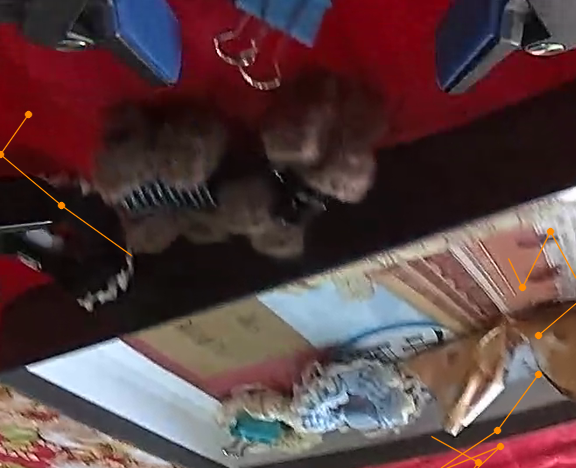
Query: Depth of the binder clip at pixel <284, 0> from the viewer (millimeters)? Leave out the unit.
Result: 170
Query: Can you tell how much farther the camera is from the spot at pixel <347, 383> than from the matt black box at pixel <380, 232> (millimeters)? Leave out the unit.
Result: 110
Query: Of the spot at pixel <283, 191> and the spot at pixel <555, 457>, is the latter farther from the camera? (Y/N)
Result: Y
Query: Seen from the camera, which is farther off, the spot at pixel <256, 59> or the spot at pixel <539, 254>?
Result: spot at pixel <539, 254>
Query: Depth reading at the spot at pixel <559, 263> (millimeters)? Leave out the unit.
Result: 269
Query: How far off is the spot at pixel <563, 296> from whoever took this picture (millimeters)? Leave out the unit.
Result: 291
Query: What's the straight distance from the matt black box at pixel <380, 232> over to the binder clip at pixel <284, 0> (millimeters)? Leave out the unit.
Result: 78
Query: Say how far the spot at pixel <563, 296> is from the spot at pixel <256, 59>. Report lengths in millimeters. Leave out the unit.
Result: 191
